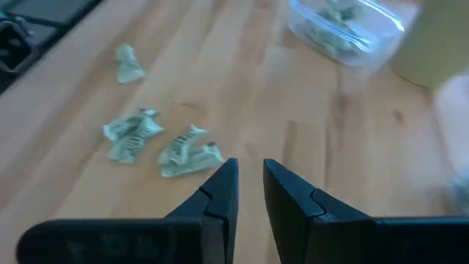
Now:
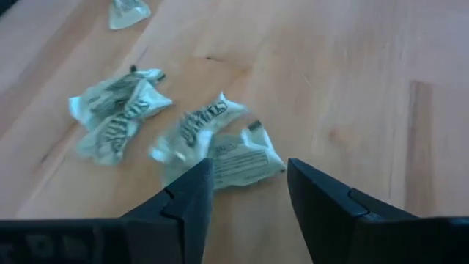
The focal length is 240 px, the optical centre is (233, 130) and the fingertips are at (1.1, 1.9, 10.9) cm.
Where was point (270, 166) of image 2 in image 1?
[217, 161]
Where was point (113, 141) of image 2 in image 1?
[131, 150]
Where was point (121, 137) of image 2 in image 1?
[137, 147]
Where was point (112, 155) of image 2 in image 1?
[130, 157]
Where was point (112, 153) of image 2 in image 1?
[130, 156]
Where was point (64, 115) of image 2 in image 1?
[94, 135]
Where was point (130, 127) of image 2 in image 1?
[141, 142]
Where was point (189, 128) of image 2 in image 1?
[176, 144]
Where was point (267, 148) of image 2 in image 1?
[215, 153]
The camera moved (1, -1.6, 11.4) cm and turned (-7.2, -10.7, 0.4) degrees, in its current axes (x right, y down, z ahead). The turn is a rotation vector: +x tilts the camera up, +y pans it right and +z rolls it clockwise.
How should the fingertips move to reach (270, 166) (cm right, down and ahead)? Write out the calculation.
In image 1: (217, 161)
Lens distortion: small
Corrected for the turn = (217, 161) rotated by (7.2, 10.7, -0.4) degrees = (262, 131)
Shift in y = 131 − 166 = -35 px
Pixels from centre = 131 − 130 = 1 px
Depth = (focal length × move down − pixels from centre × move ahead) / shift = (240 × (-1.6) − 1 × 11.4) / (-35) = (-384 − 11.4) / (-35) = -395.4 / (-35) = 11.3 cm
Right of the camera = (x − centre x) × depth / focal length = (270 − 233) × 11.3 / 240 = 1.7 cm
Down from the camera = (y − centre y) × depth / focal length = (166 − 130) × 11.3 / 240 = 1.7 cm
From the fingertips = (right, down, depth) − fingertips = (1.7, 1.7, 11.3) − (1.1, 1.9, 10.9) = (0.6, -0.2, 0.4) cm
Between the fingers? yes
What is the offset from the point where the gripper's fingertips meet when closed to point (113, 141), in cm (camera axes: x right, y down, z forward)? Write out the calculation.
In image 1: (131, 150)
Lens distortion: small
Corrected for the turn = (131, 150) rotated by (7.2, 10.7, -0.4) degrees = (181, 120)
Shift in x = 181 − 113 = 68 px
Pixels from centre = 181 − 233 = -52 px
Depth = (focal length × move right − pixels from centre × move ahead) / shift = (240 × 1 − (-52) × 11.4) / 68 = (240 − (-592.8)) / 68 = 832.8 / 68 = 12.2 cm
Right of the camera = (x − centre x) × depth / focal length = (113 − 233) × 12.2 / 240 = -6.1 cm
Down from the camera = (y − centre y) × depth / focal length = (141 − 130) × 12.2 / 240 = 0.6 cm
From the fingertips = (right, down, depth) − fingertips = (-6.1, 0.6, 12.2) − (1.1, 1.9, 10.9) = (-7.2, -1.3, 1.3) cm
Between the fingers? no
